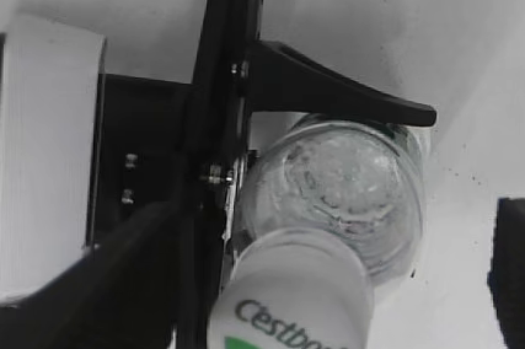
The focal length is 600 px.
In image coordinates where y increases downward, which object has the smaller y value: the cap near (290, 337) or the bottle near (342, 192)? the bottle
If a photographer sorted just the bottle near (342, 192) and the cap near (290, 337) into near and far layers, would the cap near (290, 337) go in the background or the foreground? the foreground
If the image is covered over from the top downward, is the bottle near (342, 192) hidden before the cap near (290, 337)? yes
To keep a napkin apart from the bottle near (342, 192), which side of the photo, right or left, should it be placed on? left
